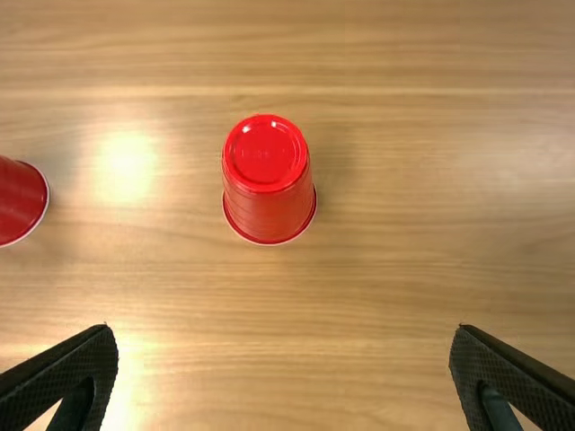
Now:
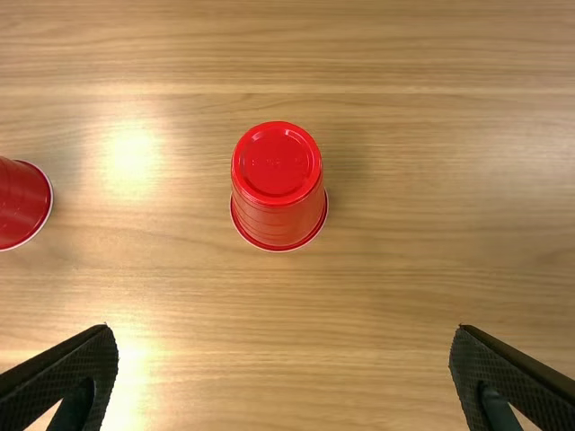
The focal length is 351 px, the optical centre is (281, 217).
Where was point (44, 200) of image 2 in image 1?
[40, 198]
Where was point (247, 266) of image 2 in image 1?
[239, 259]
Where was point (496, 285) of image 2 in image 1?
[481, 274]
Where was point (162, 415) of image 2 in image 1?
[155, 406]
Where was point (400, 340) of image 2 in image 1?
[389, 330]
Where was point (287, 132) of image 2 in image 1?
[275, 124]
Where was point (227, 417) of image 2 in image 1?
[220, 407]
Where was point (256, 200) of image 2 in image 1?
[245, 188]
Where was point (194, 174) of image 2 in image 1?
[188, 172]
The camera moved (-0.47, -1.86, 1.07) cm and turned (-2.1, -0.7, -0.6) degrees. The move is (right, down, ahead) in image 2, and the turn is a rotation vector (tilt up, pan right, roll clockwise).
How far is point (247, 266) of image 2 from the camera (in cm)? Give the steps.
In image 1: (239, 259)
Lens distortion: small
Corrected for the turn = (239, 259) rotated by (2.1, 0.7, 0.6) degrees = (243, 246)
Parallax in y = 246 − 266 = -20 px
Pixels from centre = 246 − 217 = 29 px
Depth = (focal length × move down − pixels from centre × move ahead) / parallax = (351 × (-1.86) − 29 × 1.07) / (-20) = (-652.86 − 31.03) / (-20) = -683.89 / (-20) = 34.2 cm
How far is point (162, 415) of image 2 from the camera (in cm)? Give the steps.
In image 1: (155, 406)
Lens distortion: small
Corrected for the turn = (155, 406) rotated by (2.1, 0.7, 0.6) degrees = (160, 388)
Parallax in y = 388 − 415 = -27 px
Pixels from centre = 388 − 217 = 171 px
Depth = (focal length × move down − pixels from centre × move ahead) / parallax = (351 × (-1.86) − 171 × 1.07) / (-27) = (-652.86 − 182.97) / (-27) = -835.83 / (-27) = 31.0 cm
